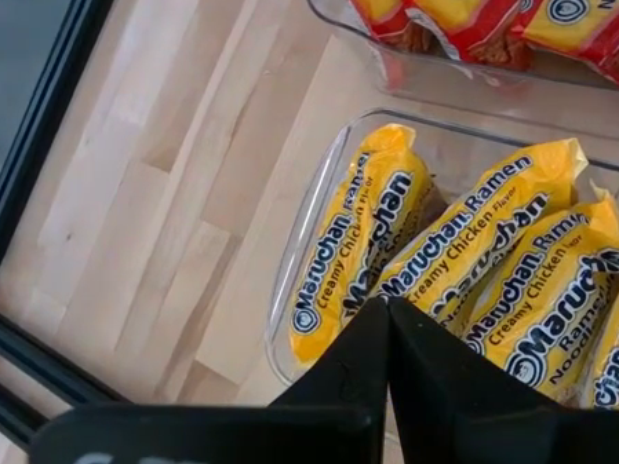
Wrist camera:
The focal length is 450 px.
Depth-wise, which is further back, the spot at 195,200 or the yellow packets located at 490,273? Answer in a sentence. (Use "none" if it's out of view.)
The farther one is the spot at 195,200.
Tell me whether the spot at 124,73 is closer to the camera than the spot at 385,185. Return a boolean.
false
